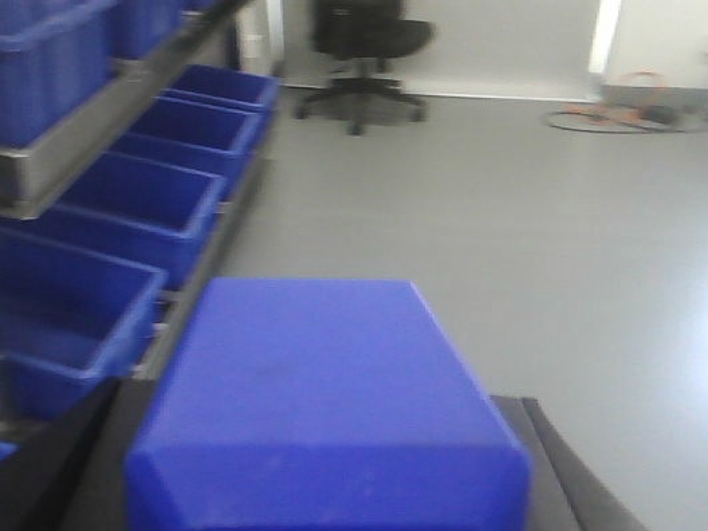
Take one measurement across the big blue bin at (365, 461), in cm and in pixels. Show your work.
True size ≈ 4.3 cm
Edges: (126, 461), (527, 461)
Apparent size = 527 - 126 = 401 px
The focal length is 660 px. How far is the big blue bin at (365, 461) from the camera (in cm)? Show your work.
Depth = focal length * true size / apparent size = 660 * 4.3 / 401 = 7.1 cm
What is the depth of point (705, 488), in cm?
134.1
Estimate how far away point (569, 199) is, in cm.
244.6
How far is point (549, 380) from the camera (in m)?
1.623
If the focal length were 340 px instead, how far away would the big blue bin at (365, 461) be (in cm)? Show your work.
Depth = focal length * true size / apparent size = 340 * 4.3 / 401 = 3.6 cm
